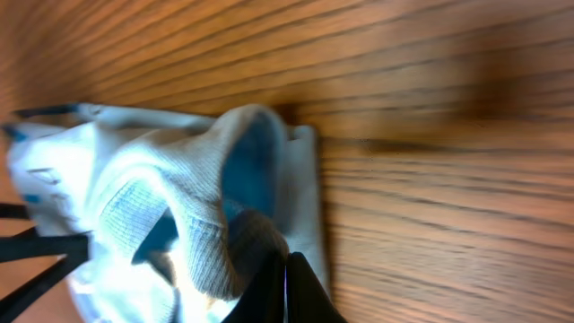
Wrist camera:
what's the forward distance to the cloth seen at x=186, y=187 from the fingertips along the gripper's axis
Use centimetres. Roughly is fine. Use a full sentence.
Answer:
Projected onto the approach axis, the distance from the fingertips to the cloth comes to 2 cm.
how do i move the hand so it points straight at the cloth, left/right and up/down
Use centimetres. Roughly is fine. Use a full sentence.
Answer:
For a straight-on approach to the cloth, shift the end effector 4 cm left and 2 cm up.
